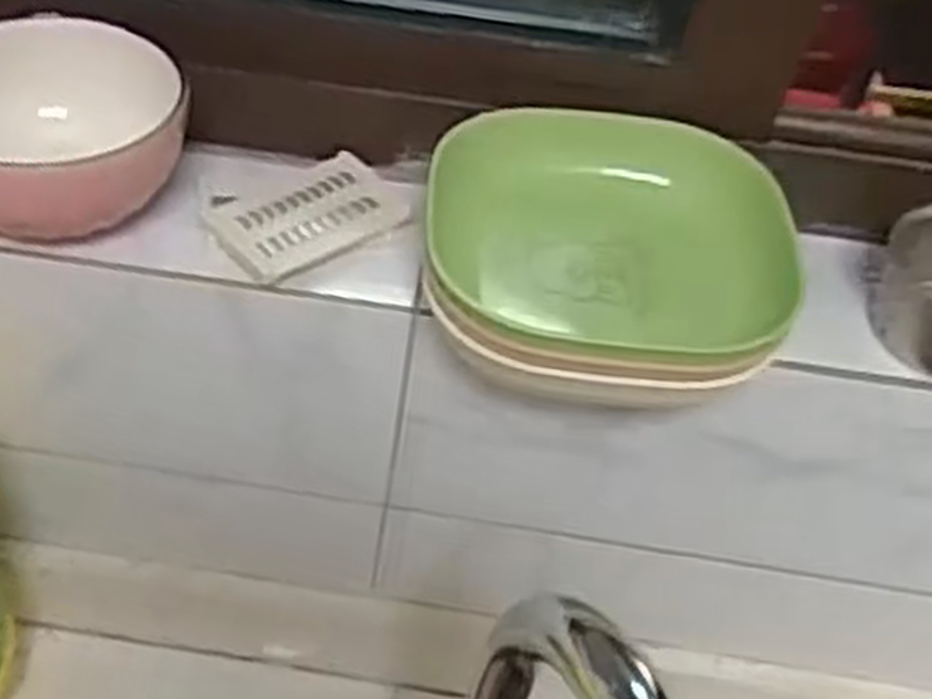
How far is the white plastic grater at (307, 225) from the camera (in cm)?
52.2
